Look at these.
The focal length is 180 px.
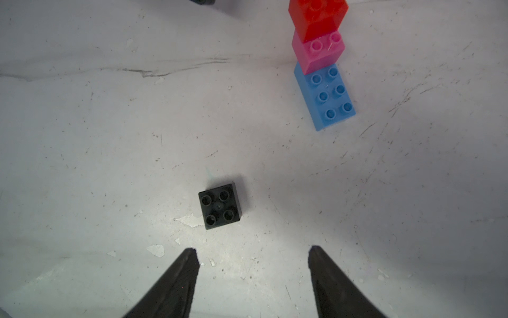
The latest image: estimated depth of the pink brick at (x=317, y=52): 5.7 inches.
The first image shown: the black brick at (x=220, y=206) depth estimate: 6.3 inches.
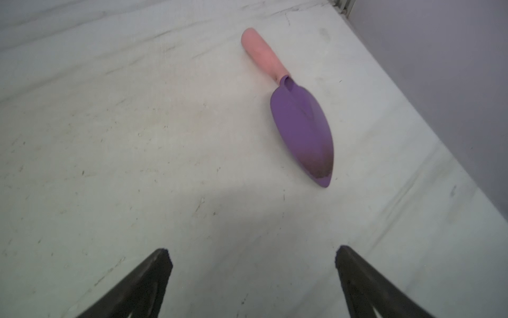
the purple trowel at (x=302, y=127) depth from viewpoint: 6.9 inches.
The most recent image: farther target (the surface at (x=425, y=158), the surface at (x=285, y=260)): The surface at (x=425, y=158).
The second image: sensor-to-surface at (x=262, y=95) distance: 8.7 inches.
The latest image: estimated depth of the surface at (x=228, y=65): 9.6 inches.
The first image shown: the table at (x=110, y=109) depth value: 7.6 inches.
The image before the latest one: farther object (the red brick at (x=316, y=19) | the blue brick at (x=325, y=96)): The blue brick.
